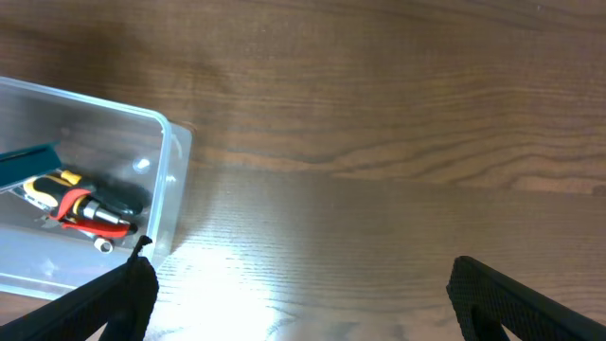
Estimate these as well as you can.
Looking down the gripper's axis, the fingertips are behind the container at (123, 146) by 27.0 centimeters.
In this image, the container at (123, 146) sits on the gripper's left.
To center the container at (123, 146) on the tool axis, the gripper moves 21.3 centimeters to the left and 5.6 centimeters down.
